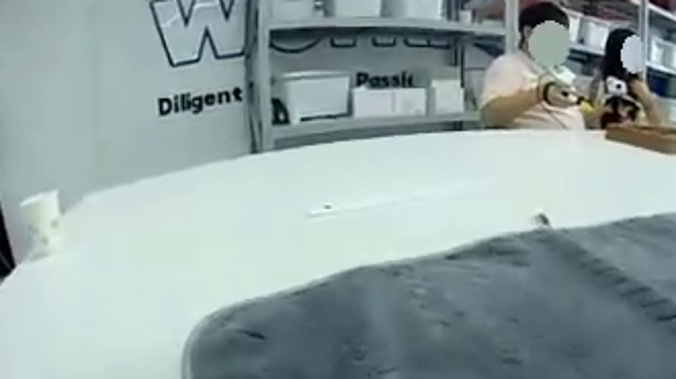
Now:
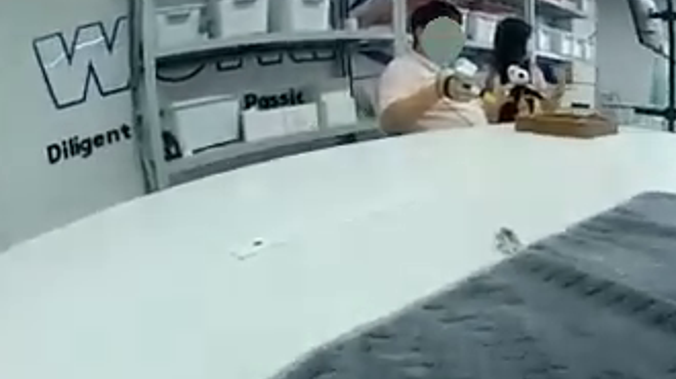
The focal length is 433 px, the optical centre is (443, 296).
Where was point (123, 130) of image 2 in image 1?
[235, 92]
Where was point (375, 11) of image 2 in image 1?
[490, 6]
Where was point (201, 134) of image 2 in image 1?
[310, 104]
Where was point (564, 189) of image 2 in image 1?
[617, 193]
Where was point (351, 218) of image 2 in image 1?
[416, 193]
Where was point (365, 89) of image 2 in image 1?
[473, 81]
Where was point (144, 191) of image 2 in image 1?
[250, 151]
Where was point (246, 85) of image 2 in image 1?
[359, 63]
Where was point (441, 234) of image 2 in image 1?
[484, 215]
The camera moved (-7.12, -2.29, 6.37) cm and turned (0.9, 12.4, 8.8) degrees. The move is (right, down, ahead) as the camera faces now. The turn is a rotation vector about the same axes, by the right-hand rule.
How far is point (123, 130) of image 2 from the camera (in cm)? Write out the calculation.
Match in image 1: (235, 92)
Lens distortion: too large to triangulate
Estimated depth ~ 180.7 cm
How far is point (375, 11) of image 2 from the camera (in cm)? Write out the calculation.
Match in image 1: (490, 6)
Lens distortion: too large to triangulate
Estimated depth ~ 255.3 cm
